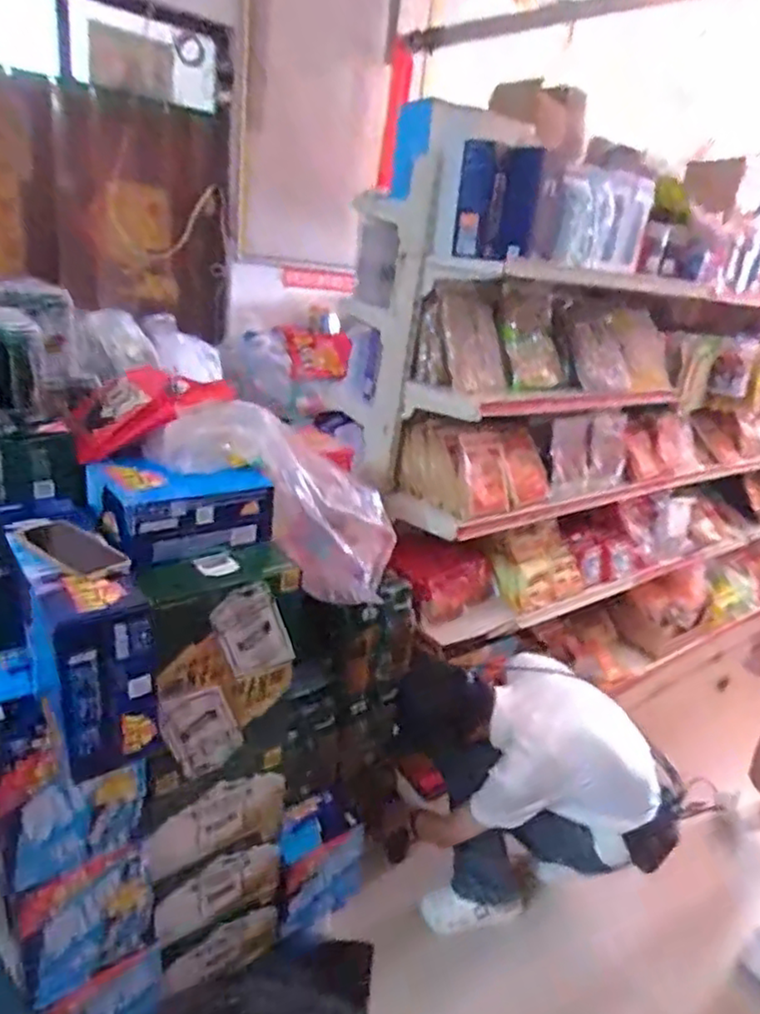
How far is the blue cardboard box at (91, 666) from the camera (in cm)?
96.2
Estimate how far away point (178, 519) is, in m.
1.095
